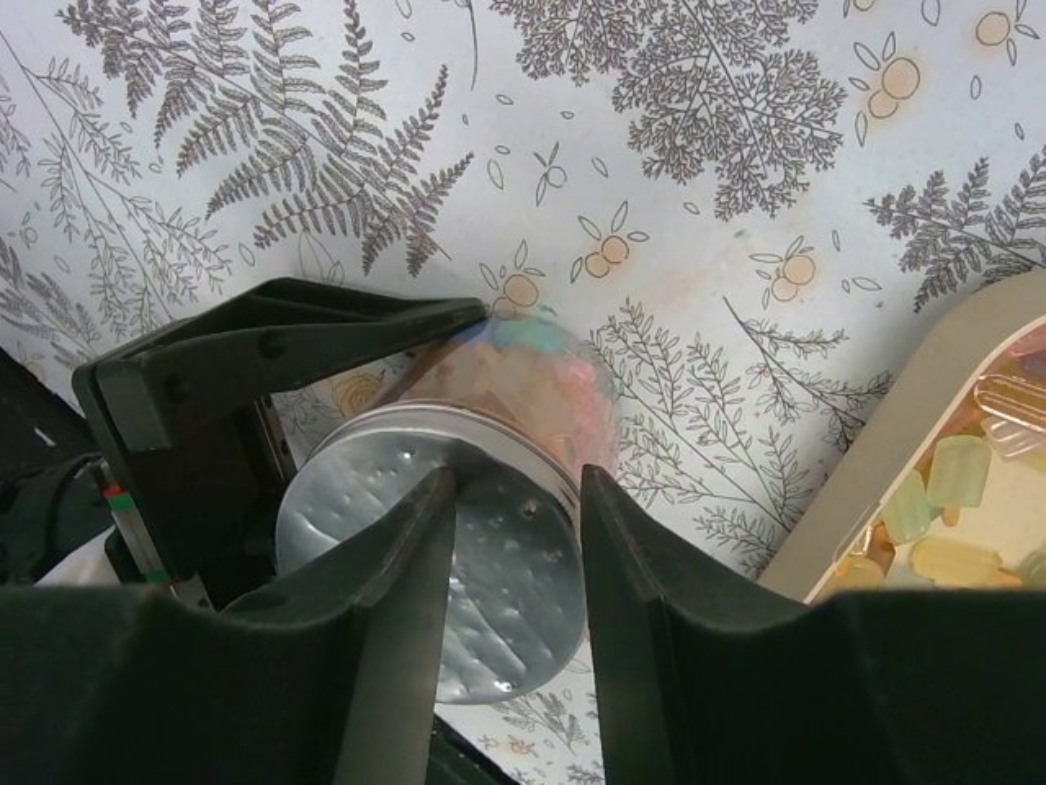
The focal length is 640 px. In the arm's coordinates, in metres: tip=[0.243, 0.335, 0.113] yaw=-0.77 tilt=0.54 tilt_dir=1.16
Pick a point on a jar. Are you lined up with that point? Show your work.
Jar: pixel (576, 412)
Going straight down, the gripper lands at: (519, 478)
Gap right in the picture: about 0.007 m
Gap up in the picture: about -0.006 m, ignoring height (the point only appears above the landing spot because of the viewpoint)
Picture right, in the arm's axes = (cos(yaw), sin(yaw)) = (cos(-0.77), sin(-0.77)) = (0.718, -0.696)
Picture up, in the arm's axes = (-sin(yaw), cos(yaw)) = (0.696, 0.718)
Move = gap right * picture right + gap up * picture up = 0.007 * (0.718, -0.696) + (-0.006) * (0.696, 0.718) = (0.001, -0.009) m
Goal = tip + move = (0.243, 0.335) + (0.001, -0.009) = (0.244, 0.326) m
Length of the move = sqrt(0.001^2 + (-0.009)^2) = 0.009 m
Lined up (within 0.02 m)? 0.009 < 0.02, so yes
